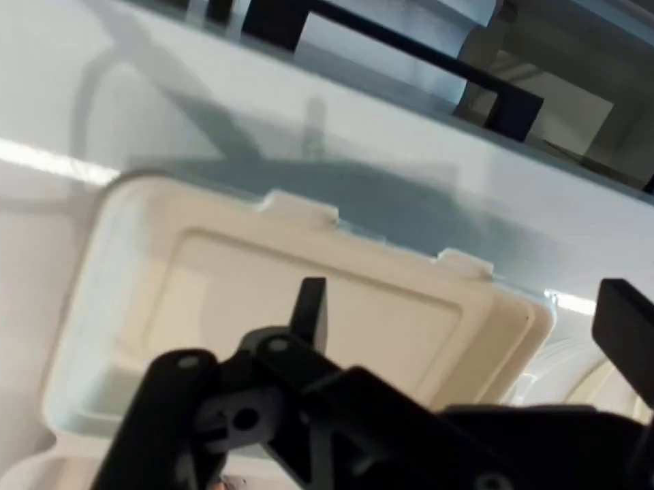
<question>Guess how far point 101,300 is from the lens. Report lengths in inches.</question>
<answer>About 9.4 in</answer>
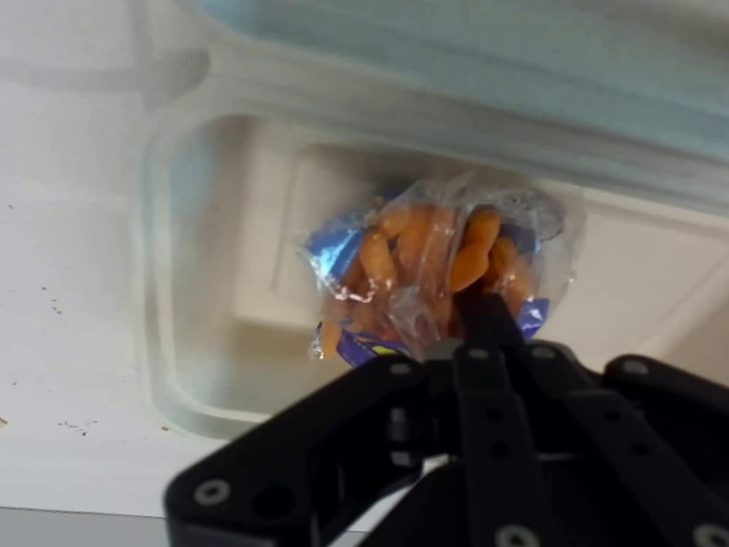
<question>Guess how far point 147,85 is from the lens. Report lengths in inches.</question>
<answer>About 6.4 in</answer>
